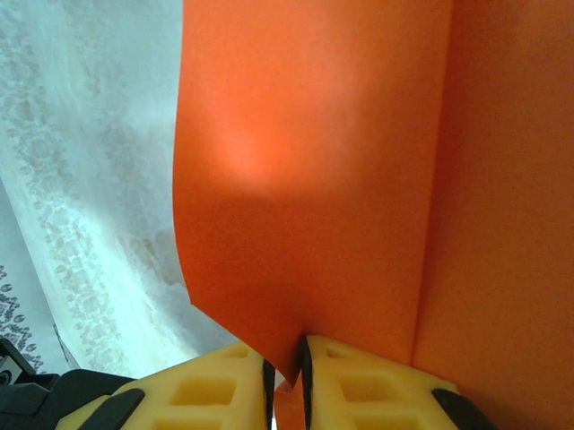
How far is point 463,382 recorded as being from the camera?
6.4 centimetres

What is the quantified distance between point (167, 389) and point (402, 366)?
0.046 metres

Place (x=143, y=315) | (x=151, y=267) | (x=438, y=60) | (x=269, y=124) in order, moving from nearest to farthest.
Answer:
(x=438, y=60), (x=269, y=124), (x=151, y=267), (x=143, y=315)

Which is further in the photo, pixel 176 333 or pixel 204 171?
pixel 176 333

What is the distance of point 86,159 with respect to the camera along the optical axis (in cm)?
18.6

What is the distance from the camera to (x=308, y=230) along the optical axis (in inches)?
2.93

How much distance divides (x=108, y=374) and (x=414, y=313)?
93mm

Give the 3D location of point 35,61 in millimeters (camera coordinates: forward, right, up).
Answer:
(197, -142, 89)

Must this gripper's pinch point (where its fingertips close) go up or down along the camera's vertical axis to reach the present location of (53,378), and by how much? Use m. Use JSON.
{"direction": "down", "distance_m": 0.022}

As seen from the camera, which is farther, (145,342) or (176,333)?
(145,342)

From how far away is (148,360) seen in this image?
221mm

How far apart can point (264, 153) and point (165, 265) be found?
96 millimetres

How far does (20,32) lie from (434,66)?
246 mm

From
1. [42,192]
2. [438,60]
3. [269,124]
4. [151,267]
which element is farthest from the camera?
[42,192]

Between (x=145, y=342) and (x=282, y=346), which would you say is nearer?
(x=282, y=346)

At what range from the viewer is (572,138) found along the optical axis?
4.3 cm

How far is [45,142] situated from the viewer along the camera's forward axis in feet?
0.796

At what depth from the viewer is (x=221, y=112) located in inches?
2.99

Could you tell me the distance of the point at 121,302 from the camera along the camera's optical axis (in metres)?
0.224

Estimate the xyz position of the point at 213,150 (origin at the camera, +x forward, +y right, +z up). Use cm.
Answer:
(7.8, -1.6, 1.5)

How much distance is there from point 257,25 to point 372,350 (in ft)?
0.233

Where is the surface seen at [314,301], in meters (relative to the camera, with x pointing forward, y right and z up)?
(0.080, 0.006, -0.019)

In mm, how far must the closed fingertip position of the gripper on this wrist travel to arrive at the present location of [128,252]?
122

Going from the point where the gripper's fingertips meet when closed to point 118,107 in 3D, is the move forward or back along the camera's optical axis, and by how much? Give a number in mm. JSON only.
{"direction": "forward", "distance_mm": 42}

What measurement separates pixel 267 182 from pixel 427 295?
1.51 inches

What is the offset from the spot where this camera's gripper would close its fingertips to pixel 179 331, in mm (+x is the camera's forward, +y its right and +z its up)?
(71, -51, -18)

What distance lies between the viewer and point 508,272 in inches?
2.08
